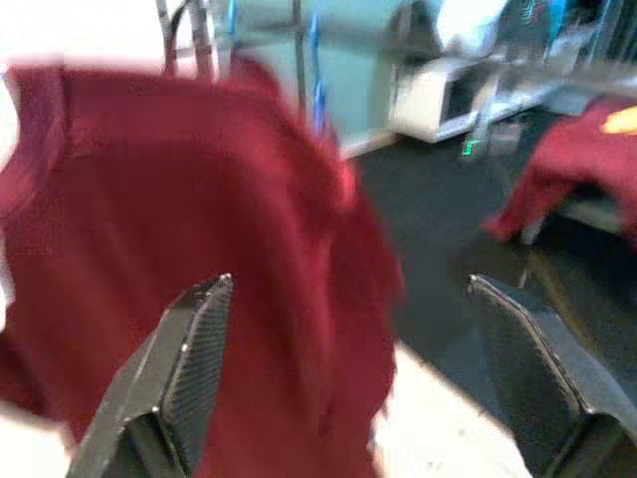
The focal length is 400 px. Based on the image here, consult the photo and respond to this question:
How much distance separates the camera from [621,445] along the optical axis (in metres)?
0.066

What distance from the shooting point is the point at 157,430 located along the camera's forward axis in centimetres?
6.8

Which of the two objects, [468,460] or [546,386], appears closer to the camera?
[546,386]

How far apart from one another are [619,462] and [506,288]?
0.042 m

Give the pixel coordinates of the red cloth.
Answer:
(200,200)

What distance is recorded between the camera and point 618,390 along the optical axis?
0.071 m

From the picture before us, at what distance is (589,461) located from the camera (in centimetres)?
6.9

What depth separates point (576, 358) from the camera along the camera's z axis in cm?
7.5

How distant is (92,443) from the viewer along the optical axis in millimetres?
67

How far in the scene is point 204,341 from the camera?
0.085m

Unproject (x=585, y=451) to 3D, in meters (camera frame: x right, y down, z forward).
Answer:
(0.046, 0.037, 0.068)

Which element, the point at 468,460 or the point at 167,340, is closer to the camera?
the point at 167,340

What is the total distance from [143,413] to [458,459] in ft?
3.262

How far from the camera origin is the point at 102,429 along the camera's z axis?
0.067 metres

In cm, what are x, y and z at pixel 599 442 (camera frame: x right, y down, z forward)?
(4.7, 3.5, 6.7)

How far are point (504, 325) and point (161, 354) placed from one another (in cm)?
7.6

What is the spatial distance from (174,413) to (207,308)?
0.025 metres
